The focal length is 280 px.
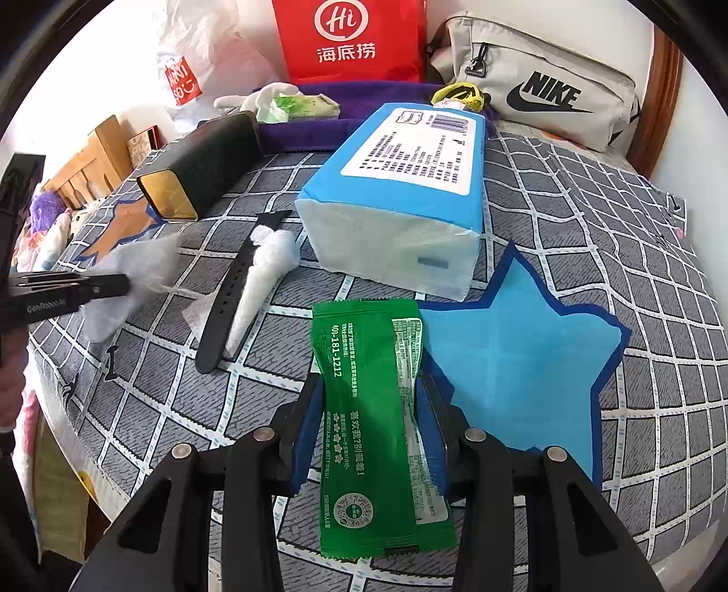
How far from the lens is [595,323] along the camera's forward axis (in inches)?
4.96

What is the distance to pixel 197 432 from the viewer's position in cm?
11.9

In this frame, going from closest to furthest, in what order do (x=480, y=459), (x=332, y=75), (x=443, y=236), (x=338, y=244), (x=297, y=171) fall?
(x=480, y=459), (x=443, y=236), (x=338, y=244), (x=297, y=171), (x=332, y=75)

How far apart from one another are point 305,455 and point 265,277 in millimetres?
110

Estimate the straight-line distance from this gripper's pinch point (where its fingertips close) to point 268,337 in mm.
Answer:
62

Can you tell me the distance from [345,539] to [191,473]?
0.207 ft

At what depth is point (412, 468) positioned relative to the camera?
0.320 ft

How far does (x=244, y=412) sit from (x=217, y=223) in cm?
16.6

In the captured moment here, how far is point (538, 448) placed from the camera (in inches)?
3.98

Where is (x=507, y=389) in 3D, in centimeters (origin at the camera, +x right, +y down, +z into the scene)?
(6.6, 3.8, 12.0)

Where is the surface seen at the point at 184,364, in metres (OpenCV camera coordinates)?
(-0.111, 0.033, 0.140)

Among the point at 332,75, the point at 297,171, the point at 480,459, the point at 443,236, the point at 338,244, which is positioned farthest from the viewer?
the point at 332,75

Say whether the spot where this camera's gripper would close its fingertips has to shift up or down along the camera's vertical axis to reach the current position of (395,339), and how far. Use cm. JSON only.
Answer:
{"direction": "up", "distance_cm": 2.3}

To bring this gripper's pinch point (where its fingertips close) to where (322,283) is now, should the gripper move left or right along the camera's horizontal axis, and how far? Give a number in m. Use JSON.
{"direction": "left", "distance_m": 0.029}

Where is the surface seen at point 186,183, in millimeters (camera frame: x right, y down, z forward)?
(-157, -108, 185)

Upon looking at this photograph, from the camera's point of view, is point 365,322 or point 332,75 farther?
point 332,75

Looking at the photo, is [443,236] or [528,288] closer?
[443,236]

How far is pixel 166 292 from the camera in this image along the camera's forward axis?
0.17 metres

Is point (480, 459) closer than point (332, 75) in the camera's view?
Yes

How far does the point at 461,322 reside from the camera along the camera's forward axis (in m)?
0.14

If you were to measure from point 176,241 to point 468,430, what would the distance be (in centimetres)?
26.0

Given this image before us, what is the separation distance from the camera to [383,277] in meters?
0.16

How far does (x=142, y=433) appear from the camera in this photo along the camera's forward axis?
115 millimetres

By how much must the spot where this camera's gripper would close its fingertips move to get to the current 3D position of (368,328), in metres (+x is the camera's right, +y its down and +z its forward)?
(-0.002, -0.028, 0.003)

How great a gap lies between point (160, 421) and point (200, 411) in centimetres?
3.2

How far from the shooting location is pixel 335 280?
165 mm

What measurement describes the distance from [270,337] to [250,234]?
89 mm
